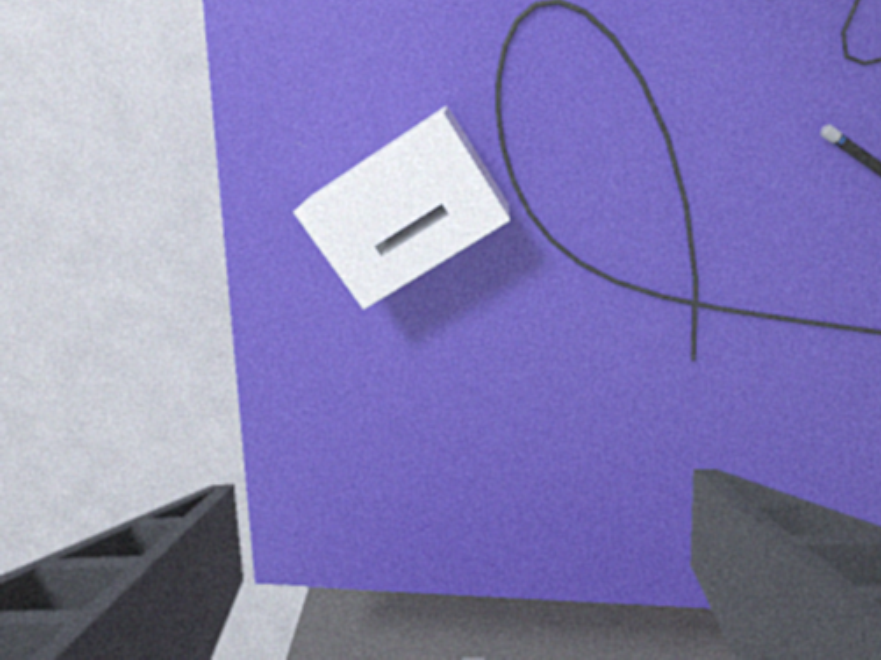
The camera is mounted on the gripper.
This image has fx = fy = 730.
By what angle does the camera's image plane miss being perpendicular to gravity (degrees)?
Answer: 22°
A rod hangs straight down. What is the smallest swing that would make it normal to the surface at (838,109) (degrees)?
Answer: 0°
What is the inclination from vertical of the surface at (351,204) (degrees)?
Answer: 90°
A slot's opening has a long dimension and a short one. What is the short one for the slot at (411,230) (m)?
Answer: 0.01 metres
